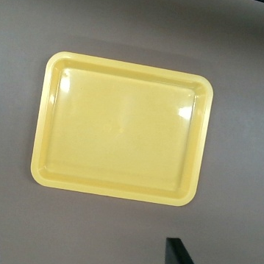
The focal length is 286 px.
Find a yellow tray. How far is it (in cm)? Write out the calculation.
Pixel: (58, 81)
Edge pixels: (38, 115), (205, 144)
Apparent size = √((205 - 38)² + (144 - 115)²) = 169 px
Physical size ≈ 33.8 cm
Depth = focal length · physical size / apparent size = 286 · 33.8 / 169 = 57.2 cm
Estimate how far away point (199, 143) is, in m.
0.58
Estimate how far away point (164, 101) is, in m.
0.59
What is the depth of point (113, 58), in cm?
58.0
